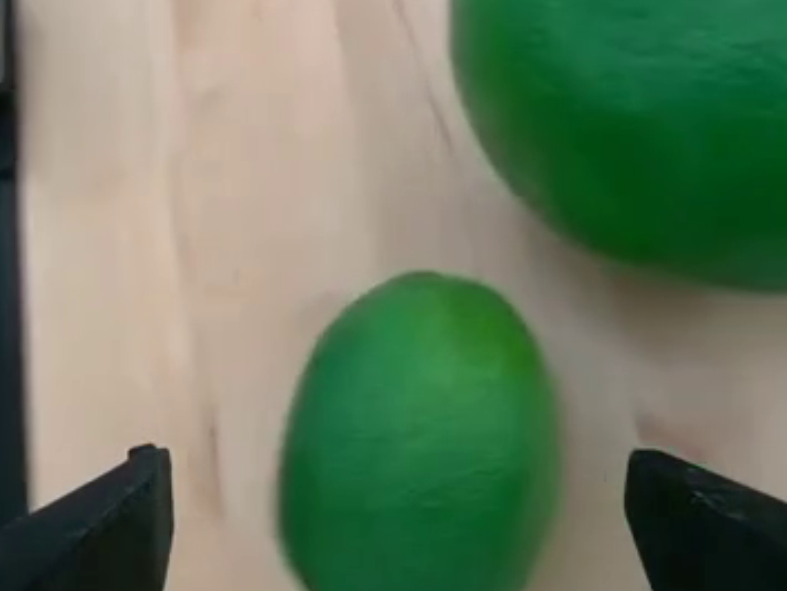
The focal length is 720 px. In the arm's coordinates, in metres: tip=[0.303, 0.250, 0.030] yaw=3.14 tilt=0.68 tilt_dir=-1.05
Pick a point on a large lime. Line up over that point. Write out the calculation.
Large lime: at (743, 99)
Where the gripper would land: (411, 477)
Offset right in the picture: about 0.048 m
Offset up in the picture: about 0.044 m
Picture right, in the arm's axes = (cos(yaw), sin(yaw)) = (cos(3.14), sin(3.14)) = (-1.000, 0.002)
Picture up, in the arm's axes = (-sin(yaw), cos(yaw)) = (-0.002, -1.000)
Move = offset right * picture right + offset up * picture up = 0.048 * (-1.000, 0.002) + 0.044 * (-0.002, -1.000) = (-0.048, -0.044) m
Target = tip + move = (0.303, 0.250) + (-0.048, -0.044) = (0.255, 0.206) m
Distance to move = sqrt((-0.048)^2 + (-0.044)^2) = 0.065 m
Already lined up (within 0.02 m)? 0.065 >= 0.02, so no
